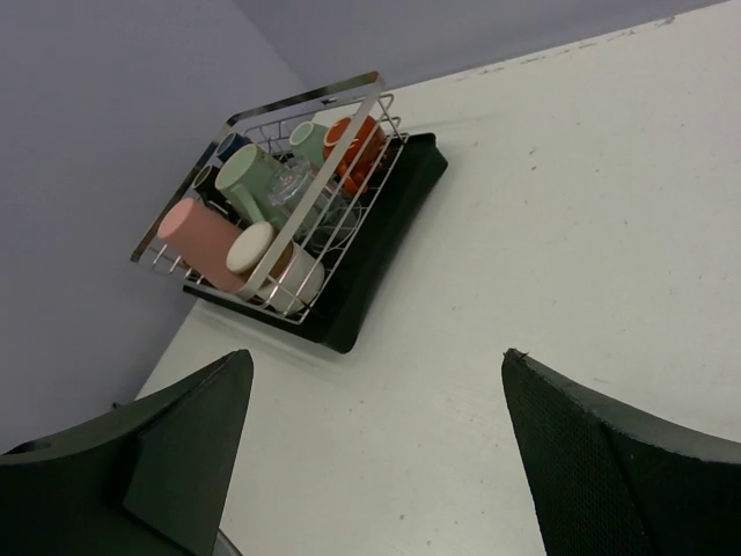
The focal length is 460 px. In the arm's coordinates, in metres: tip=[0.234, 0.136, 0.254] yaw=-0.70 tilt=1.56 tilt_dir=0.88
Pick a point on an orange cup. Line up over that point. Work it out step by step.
Orange cup: pixel (366, 156)
Going straight down, the gripper lands at: (596, 497)
Offset right in the image ~ -0.128 m
Offset up in the image ~ 0.376 m
Image right, in the arm's axes = (cos(yaw), sin(yaw)) = (cos(-0.70), sin(-0.70)) = (0.765, -0.644)
Image up, in the arm's axes = (-sin(yaw), cos(yaw)) = (0.644, 0.765)
Move = offset right * image right + offset up * image up = -0.128 * (0.765, -0.644) + 0.376 * (0.644, 0.765) = (0.144, 0.370) m
Target = tip + move = (0.234, 0.136) + (0.144, 0.370) = (0.378, 0.506) m
Distance to move = sqrt(0.144**2 + 0.370**2) = 0.397 m
Lined up to begin with (within 0.02 m)? 0.397 >= 0.02, so no
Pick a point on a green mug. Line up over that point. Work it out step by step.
Green mug: pixel (246, 176)
Going straight down, the gripper lands at: (596, 497)
Offset right in the image ~ -0.249 m
Offset up in the image ~ 0.355 m
Image right, in the arm's axes = (cos(yaw), sin(yaw)) = (cos(-0.70), sin(-0.70)) = (0.765, -0.644)
Image up, in the arm's axes = (-sin(yaw), cos(yaw)) = (0.644, 0.765)
Move = offset right * image right + offset up * image up = -0.249 * (0.765, -0.644) + 0.355 * (0.644, 0.765) = (0.038, 0.432) m
Target = tip + move = (0.234, 0.136) + (0.038, 0.432) = (0.272, 0.568) m
Distance to move = sqrt(0.038**2 + 0.432**2) = 0.434 m
Lined up to begin with (within 0.02 m)? 0.434 >= 0.02, so no
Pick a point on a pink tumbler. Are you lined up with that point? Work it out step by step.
Pink tumbler: pixel (191, 228)
Going straight down, the gripper lands at: (596, 497)
Offset right in the image ~ -0.310 m
Offset up in the image ~ 0.296 m
Image right, in the arm's axes = (cos(yaw), sin(yaw)) = (cos(-0.70), sin(-0.70)) = (0.765, -0.644)
Image up, in the arm's axes = (-sin(yaw), cos(yaw)) = (0.644, 0.765)
Move = offset right * image right + offset up * image up = -0.310 * (0.765, -0.644) + 0.296 * (0.644, 0.765) = (-0.047, 0.426) m
Target = tip + move = (0.234, 0.136) + (-0.047, 0.426) = (0.187, 0.562) m
Distance to move = sqrt((-0.047)**2 + 0.426**2) = 0.429 m
Lined up (within 0.02 m)? 0.429 >= 0.02, so no
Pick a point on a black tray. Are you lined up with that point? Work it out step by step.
Black tray: pixel (332, 323)
Going straight down, the gripper lands at: (596, 497)
Offset right in the image ~ -0.207 m
Offset up in the image ~ 0.197 m
Image right, in the arm's axes = (cos(yaw), sin(yaw)) = (cos(-0.70), sin(-0.70)) = (0.765, -0.644)
Image up, in the arm's axes = (-sin(yaw), cos(yaw)) = (0.644, 0.765)
Move = offset right * image right + offset up * image up = -0.207 * (0.765, -0.644) + 0.197 * (0.644, 0.765) = (-0.031, 0.284) m
Target = tip + move = (0.234, 0.136) + (-0.031, 0.284) = (0.203, 0.420) m
Distance to move = sqrt((-0.031)**2 + 0.284**2) = 0.286 m
Lined up (within 0.02 m)? 0.286 >= 0.02, so no
